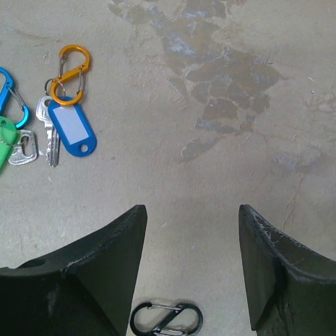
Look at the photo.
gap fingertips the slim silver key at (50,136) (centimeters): 13
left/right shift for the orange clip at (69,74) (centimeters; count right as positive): -10
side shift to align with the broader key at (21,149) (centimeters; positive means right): -13
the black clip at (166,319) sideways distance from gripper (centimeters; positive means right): -2
